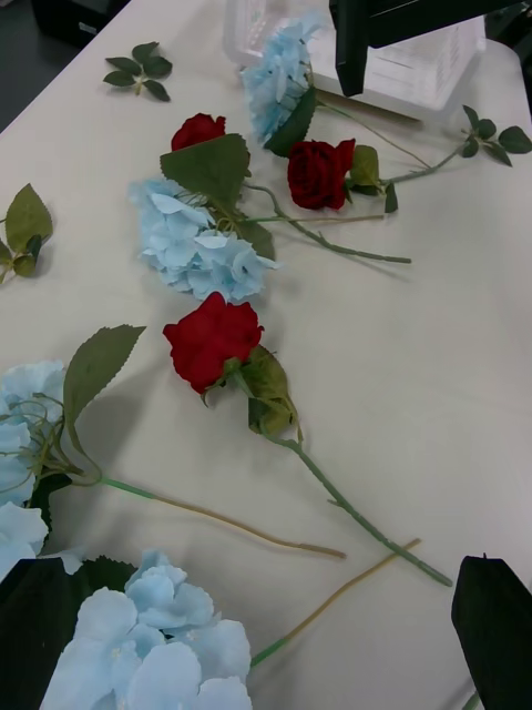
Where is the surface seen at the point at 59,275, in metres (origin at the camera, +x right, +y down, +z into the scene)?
(-0.204, -0.079, 0.431)

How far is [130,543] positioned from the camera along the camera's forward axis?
0.324m

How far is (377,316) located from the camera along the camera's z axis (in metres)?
0.473

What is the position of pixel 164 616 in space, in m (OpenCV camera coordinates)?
(-0.055, 0.146, 0.241)

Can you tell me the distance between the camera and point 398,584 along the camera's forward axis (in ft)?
1.115

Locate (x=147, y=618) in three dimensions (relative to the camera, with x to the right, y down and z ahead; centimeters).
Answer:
(-6.4, 14.6, 23.9)

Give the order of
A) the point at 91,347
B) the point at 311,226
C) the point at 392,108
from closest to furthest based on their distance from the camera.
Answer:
the point at 91,347 < the point at 311,226 < the point at 392,108

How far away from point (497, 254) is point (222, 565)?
0.499 m

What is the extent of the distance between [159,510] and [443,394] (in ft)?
0.960

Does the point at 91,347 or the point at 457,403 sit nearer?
the point at 91,347

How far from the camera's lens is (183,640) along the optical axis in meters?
0.232

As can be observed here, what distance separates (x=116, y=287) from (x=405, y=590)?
1.227 ft

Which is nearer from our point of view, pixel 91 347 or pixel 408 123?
pixel 91 347

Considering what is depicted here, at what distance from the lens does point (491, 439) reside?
0.419 m

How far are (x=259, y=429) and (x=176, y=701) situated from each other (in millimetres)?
193

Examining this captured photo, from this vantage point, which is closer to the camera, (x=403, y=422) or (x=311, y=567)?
(x=311, y=567)

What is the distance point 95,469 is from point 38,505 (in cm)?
5.4

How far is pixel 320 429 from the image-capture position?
0.395m

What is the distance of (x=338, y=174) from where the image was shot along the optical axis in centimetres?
50.3

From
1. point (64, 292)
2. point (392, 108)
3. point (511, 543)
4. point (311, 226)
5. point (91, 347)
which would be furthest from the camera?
point (392, 108)

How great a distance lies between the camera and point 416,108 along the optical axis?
0.646m

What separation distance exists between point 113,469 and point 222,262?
0.661 ft

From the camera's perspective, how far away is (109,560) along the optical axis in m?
0.303
